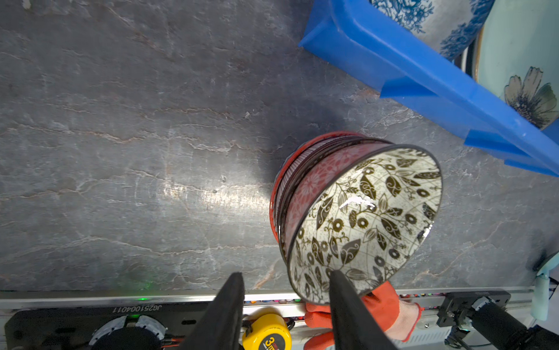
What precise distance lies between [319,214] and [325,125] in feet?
0.30

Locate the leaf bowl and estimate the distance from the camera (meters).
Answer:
[369, 218], 0.181 meters

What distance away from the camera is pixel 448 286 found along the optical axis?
1.206 ft

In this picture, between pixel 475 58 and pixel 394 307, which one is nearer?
pixel 475 58

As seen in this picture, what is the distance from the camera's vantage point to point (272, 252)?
0.791 ft

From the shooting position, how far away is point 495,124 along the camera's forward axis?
14.5 cm

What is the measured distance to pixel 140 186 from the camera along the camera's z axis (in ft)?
0.60

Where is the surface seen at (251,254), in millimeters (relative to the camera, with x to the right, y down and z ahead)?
(-38, 91, 234)

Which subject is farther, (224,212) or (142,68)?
(224,212)

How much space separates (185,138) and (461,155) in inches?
14.05

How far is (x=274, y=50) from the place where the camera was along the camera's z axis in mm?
179

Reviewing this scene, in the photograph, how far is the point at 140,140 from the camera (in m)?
0.17

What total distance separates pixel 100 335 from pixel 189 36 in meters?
0.29

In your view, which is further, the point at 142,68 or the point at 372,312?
the point at 372,312

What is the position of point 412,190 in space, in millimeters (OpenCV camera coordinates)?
(100, 13, 151)

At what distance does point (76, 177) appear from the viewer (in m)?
0.17

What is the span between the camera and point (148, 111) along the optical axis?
167 millimetres

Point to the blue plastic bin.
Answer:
[393,66]

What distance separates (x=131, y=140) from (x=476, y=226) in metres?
0.50
